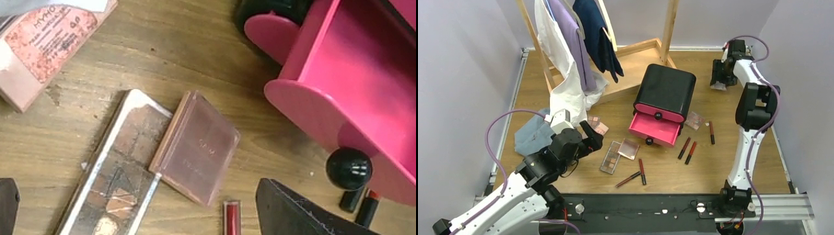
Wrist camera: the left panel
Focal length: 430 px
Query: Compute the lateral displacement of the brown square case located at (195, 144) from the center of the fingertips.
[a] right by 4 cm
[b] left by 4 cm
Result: [a] right by 4 cm
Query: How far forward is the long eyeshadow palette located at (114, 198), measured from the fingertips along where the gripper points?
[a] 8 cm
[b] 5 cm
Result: [a] 8 cm
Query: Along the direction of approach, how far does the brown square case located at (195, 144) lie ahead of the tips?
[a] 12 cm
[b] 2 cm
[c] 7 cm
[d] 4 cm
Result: [a] 12 cm
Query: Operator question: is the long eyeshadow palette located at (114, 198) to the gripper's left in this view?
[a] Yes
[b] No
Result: [a] Yes
